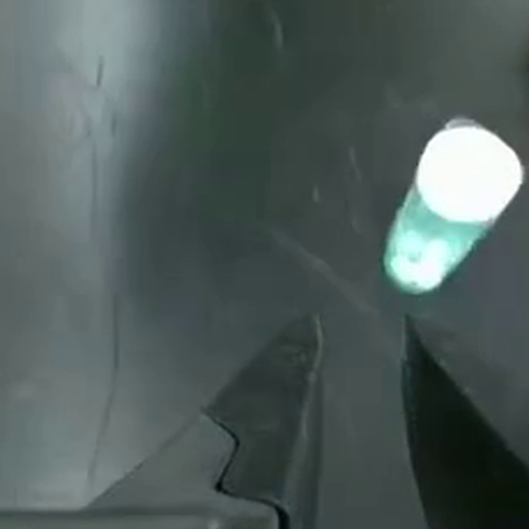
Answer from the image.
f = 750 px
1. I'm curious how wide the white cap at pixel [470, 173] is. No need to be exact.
3 cm
